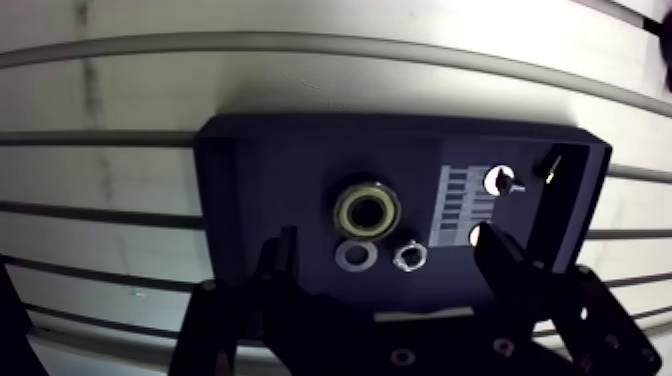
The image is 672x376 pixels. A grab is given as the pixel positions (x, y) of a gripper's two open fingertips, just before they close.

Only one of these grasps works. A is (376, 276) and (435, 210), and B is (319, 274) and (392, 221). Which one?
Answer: A

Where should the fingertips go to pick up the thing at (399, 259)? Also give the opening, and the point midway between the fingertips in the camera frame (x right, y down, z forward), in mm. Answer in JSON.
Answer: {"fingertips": [[372, 258], [439, 235]], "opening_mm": 39, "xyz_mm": [47, 30, 208]}

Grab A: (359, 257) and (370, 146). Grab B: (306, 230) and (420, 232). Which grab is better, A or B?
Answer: A

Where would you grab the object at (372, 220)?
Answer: [[313, 218], [418, 194]]

